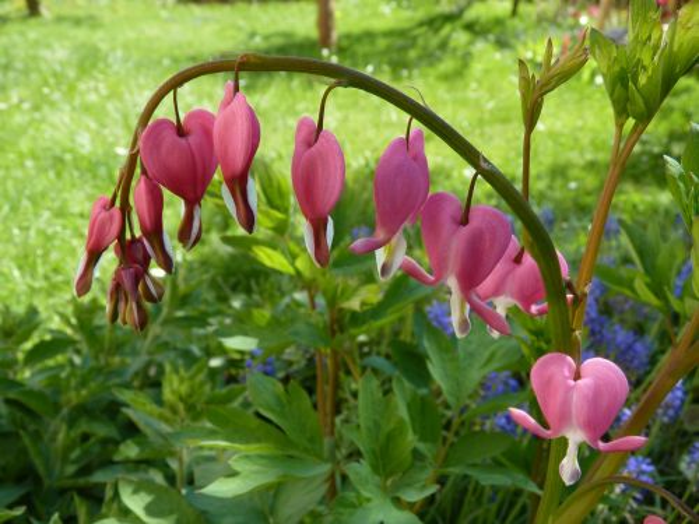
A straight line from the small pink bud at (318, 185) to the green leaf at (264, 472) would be 10 cm long.
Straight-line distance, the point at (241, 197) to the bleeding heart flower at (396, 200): 3 cm.
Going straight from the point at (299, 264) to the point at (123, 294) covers 13 cm.
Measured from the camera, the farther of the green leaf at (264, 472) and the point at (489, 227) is the green leaf at (264, 472).
